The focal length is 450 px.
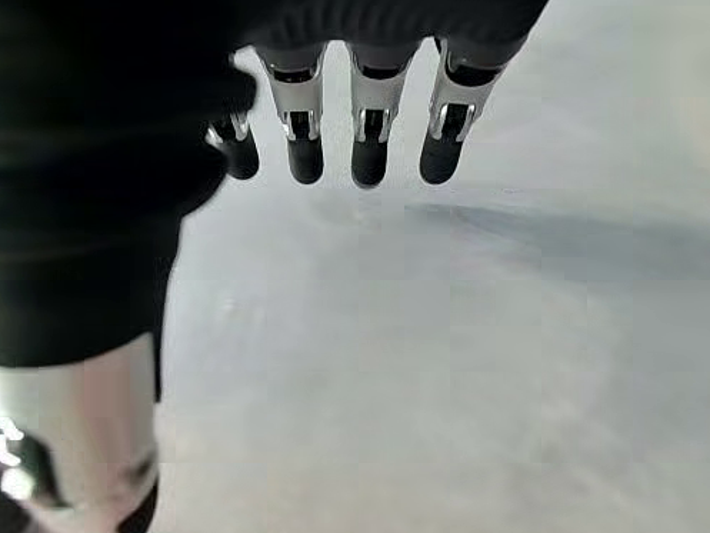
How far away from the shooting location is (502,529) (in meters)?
0.21

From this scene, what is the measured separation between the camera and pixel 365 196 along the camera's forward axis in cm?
25.1

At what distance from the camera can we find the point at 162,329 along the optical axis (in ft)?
0.24

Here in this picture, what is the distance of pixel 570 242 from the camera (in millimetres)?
243

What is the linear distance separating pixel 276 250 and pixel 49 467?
0.19m

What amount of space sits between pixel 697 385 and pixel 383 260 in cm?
16.5

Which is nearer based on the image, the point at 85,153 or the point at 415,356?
the point at 85,153

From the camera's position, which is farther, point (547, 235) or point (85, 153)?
point (547, 235)

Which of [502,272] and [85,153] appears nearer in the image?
[85,153]

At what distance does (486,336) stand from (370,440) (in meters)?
0.08

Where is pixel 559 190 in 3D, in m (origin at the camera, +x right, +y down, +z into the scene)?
(0.109, -0.040, 0.247)

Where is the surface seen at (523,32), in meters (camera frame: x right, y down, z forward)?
(0.035, -0.049, 0.098)

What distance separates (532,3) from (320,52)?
56 millimetres

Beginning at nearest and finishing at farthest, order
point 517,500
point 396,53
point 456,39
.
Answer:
point 456,39
point 396,53
point 517,500

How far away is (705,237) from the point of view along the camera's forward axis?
24.1 centimetres

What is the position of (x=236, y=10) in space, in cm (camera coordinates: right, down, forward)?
(-1.5, -3.2, 5.7)

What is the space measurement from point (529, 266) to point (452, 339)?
5.6cm

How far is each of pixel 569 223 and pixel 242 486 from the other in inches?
8.46

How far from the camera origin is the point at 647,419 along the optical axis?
0.728ft

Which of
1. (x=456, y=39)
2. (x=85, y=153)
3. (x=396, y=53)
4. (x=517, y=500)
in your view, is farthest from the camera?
(x=517, y=500)

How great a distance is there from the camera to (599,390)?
0.743ft

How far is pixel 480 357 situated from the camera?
0.763 ft

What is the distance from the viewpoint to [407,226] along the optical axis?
24.7 cm
